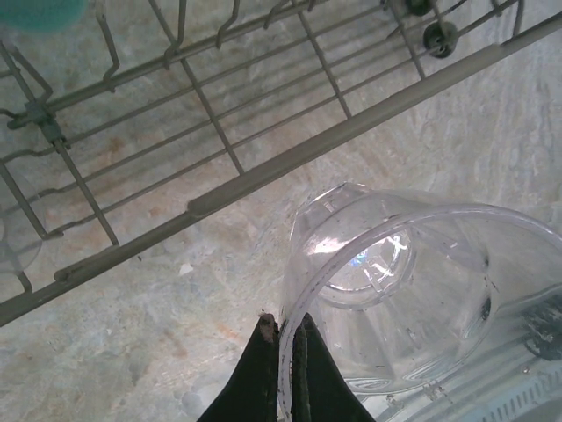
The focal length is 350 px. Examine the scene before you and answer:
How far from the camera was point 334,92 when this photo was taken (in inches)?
13.13

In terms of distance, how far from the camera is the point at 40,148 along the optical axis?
0.877 ft

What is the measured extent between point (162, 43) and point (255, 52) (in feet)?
0.266

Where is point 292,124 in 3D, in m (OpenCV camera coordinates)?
(0.012, -0.082, 0.322)

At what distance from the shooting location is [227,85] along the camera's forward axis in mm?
307

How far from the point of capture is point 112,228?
281 millimetres

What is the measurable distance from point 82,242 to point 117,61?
0.497ft

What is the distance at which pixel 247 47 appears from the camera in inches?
12.27

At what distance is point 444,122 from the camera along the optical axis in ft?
1.201

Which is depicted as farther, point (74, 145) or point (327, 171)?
point (327, 171)

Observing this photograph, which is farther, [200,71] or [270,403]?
[200,71]

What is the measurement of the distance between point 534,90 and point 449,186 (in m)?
0.168

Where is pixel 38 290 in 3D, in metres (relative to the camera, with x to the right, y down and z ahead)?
(-0.189, 0.061, 0.266)

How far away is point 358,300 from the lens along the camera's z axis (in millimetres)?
175

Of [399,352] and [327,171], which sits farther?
[327,171]

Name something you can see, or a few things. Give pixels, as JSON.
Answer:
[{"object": "clear glass", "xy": [395, 290]}]

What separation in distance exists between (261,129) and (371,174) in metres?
0.118

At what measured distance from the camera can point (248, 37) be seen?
312 mm
